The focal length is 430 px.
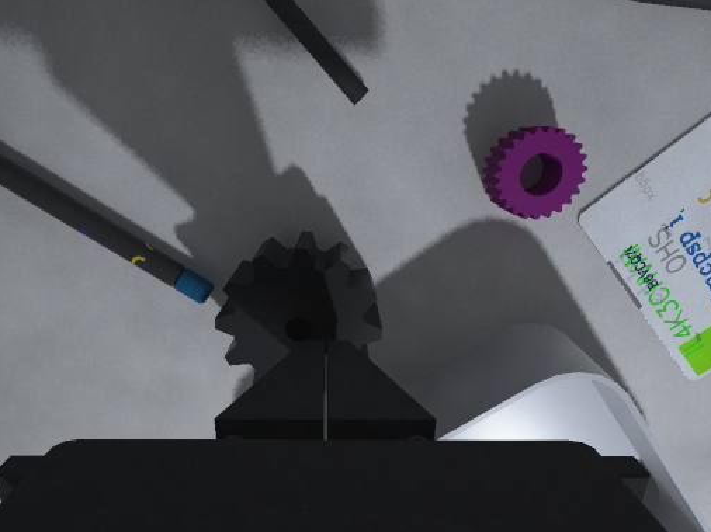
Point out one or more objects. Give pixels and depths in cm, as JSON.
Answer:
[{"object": "gear", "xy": [297, 296], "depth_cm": 13.2}, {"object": "pen", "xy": [48, 198], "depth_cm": 13.4}, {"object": "card", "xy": [699, 243], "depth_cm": 15.5}]

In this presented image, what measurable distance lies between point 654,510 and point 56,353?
0.256 meters

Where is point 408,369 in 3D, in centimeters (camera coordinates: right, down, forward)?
(2.0, 4.0, 16.7)

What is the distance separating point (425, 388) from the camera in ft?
0.530

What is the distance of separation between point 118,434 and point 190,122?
0.129 meters

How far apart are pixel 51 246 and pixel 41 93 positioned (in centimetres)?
5.0

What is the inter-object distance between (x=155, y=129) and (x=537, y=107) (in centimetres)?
12.0

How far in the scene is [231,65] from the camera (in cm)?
13.3

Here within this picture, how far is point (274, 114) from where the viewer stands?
137 millimetres

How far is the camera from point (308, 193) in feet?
0.476

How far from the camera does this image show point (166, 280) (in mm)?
144

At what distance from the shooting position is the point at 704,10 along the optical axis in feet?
0.441

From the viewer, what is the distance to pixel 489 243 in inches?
6.03

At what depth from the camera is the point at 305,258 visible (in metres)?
0.129

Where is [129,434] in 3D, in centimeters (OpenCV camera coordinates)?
(-9.4, 7.0, 17.2)
